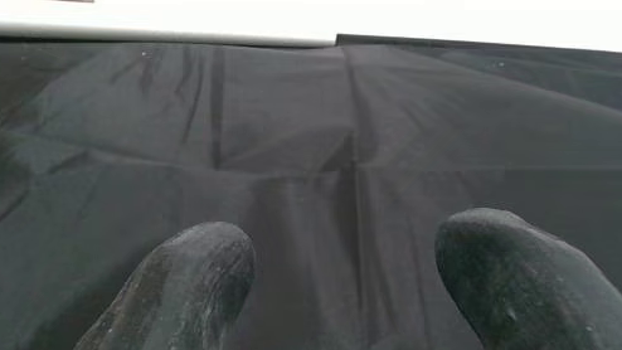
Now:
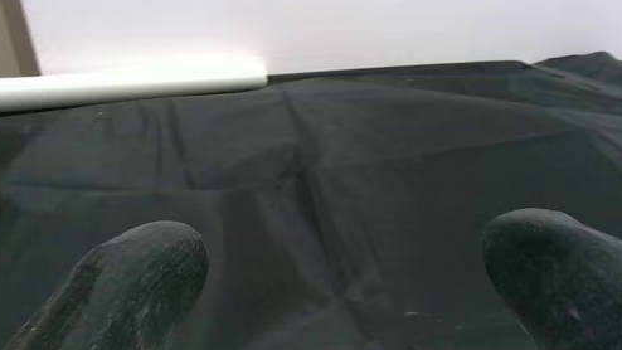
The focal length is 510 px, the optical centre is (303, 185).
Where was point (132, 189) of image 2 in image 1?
[151, 156]
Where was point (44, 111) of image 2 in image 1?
[87, 43]
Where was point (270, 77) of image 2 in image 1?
[339, 36]
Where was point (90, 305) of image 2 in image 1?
on the gripper
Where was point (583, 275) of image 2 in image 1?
on the gripper
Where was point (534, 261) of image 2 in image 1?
on the gripper
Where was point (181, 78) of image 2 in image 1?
[240, 26]
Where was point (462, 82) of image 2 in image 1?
[567, 76]
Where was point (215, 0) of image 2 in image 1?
out of view
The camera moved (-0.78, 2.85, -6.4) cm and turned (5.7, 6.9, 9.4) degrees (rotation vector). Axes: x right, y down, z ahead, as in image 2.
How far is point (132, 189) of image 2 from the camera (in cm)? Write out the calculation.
In image 1: (151, 156)
Lens distortion: small
With the camera's turn undone = (151, 156) rotated by (-5.7, -6.9, -9.4) degrees = (83, 238)
Disparity in x = 83 - 132 = -49 px
Pixels from centre = 83 - 303 = -220 px
Depth = (focal length * move right - pixels from centre * move ahead) / disparity = (510 * (-0.78) - (-220) * (-6.4)) / (-49) = (-397.8 - 1408) / (-49) = -1805.8 / (-49) = 36.9 cm
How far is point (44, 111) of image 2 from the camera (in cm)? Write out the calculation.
In image 1: (87, 43)
Lens distortion: small
With the camera's turn undone = (87, 43) rotated by (-5.7, -6.9, -9.4) degrees = (-2, 133)
Disparity in x = -2 - 44 = -46 px
Pixels from centre = -2 - 303 = -305 px
Depth = (focal length * move right - pixels from centre * move ahead) / disparity = (510 * (-0.78) - (-305) * (-6.4)) / (-46) = (-397.8 - 1952) / (-46) = -2349.8 / (-46) = 51.1 cm
